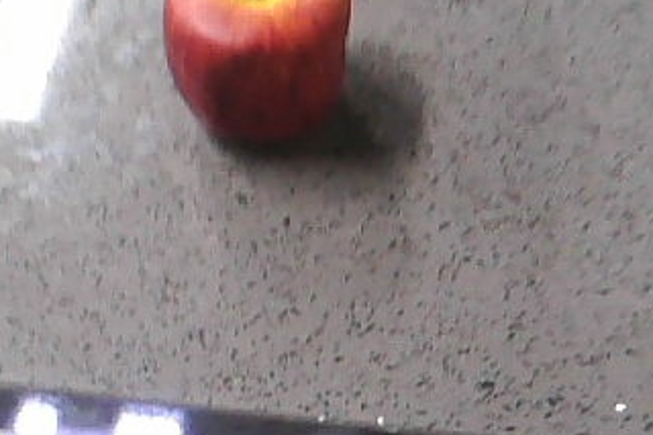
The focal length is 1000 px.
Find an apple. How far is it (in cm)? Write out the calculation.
Position in the image: (258, 23)
Edge pixels: (164, 20), (347, 38)
Size in pixels = sqrt((347 - 164)^2 + (38 - 20)^2) = 184 px
True size ≈ 6.1 cm
Depth = focal length * true size / size in pixels = 1000 * 6.1 / 184 = 33.2 cm
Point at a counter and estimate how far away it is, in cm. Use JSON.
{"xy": [600, 237], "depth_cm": 34.8}
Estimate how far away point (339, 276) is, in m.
0.343
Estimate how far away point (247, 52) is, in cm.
32.3
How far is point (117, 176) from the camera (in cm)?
36.9
